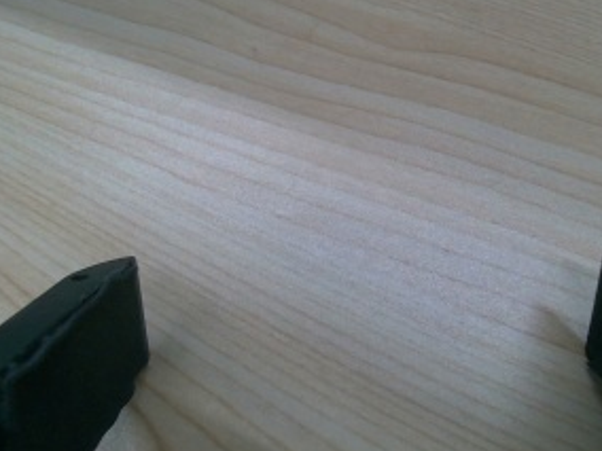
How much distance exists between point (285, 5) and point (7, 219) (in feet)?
0.35

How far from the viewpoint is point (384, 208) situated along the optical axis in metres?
0.12

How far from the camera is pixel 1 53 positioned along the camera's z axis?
0.15 meters

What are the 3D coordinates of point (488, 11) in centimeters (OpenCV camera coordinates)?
(6.3, -7.2, 15.3)

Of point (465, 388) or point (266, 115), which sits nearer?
point (465, 388)

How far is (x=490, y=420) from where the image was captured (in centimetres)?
9.3

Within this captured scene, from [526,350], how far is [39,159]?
0.13 metres

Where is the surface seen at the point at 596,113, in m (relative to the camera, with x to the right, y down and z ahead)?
(0.087, -0.033, 0.131)

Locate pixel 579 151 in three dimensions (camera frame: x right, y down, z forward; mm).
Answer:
(78, -21, 125)

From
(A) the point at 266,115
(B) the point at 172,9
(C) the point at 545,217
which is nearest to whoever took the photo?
(C) the point at 545,217

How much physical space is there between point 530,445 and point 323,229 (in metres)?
0.07

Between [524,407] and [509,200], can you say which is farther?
[509,200]

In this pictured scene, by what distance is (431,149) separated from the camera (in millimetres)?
127

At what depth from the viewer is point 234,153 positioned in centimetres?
12.8

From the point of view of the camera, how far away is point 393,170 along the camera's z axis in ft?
0.41

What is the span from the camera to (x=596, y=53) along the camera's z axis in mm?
141

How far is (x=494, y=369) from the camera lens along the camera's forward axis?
0.10m

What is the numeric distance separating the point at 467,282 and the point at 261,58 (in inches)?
3.65

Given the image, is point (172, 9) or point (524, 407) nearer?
point (524, 407)

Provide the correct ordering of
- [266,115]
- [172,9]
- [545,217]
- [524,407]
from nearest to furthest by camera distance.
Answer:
[524,407] < [545,217] < [266,115] < [172,9]

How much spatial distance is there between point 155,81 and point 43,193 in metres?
0.05

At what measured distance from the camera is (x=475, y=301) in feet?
0.34

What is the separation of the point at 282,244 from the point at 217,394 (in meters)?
0.04
